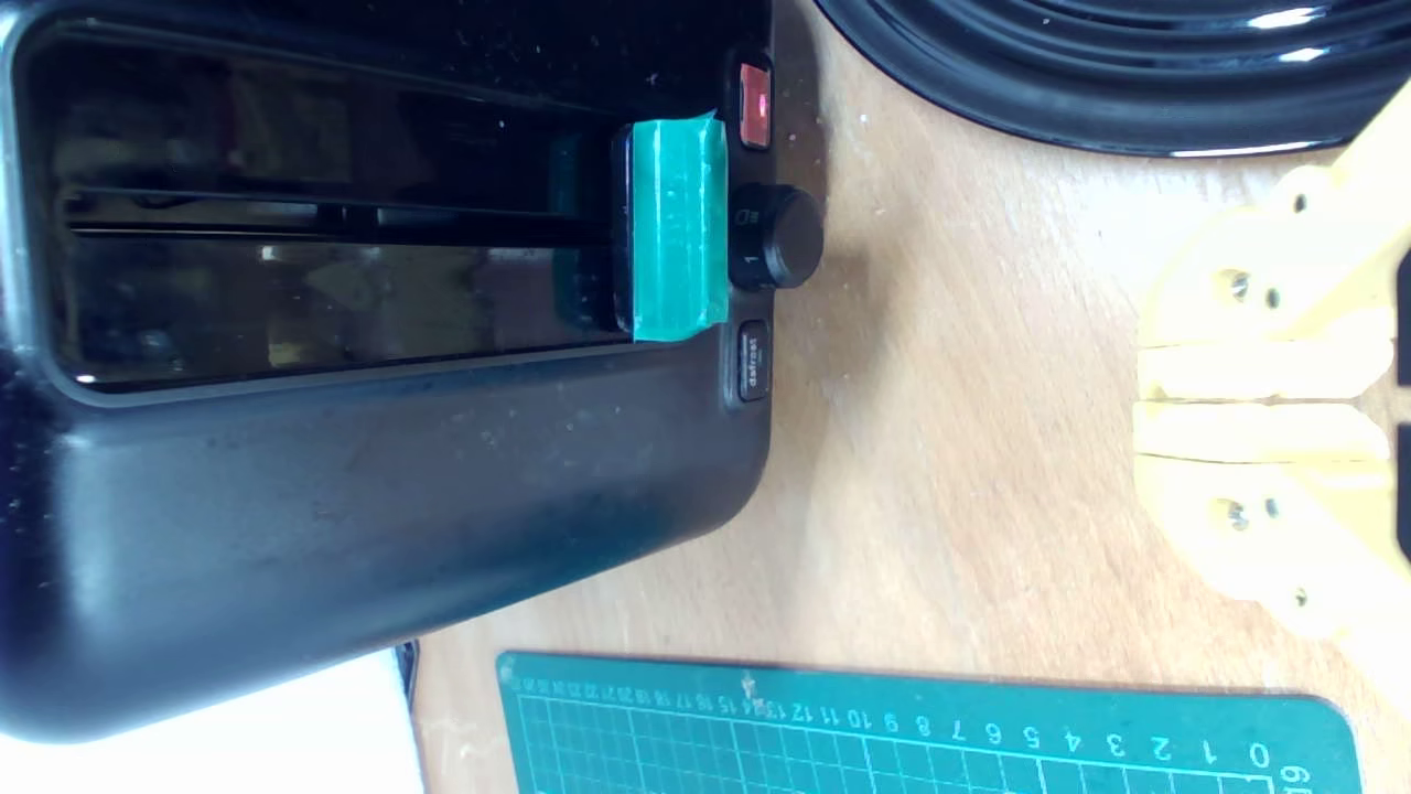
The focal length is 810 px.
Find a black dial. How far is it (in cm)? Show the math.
Pixel: (776, 216)
Opposite edges: (776, 287), (777, 186)
Size in the image = sqrt((777 - 776)^2 + (287 - 186)^2) = 101 px
Actual size: about 3.5 cm
Depth = focal length * actual size / size in the image = 810 * 3.5 / 101 = 28.1 cm
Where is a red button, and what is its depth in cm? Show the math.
Pixel: (752, 75)
Opposite edges: (755, 66), (755, 148)
Size in the image = 148 - 66 = 82 px
Actual size: about 2.9 cm
Depth = focal length * actual size / size in the image = 810 * 2.9 / 82 = 28.6 cm
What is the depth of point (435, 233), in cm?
21.0
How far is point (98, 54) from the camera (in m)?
0.152
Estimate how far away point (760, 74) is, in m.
0.301
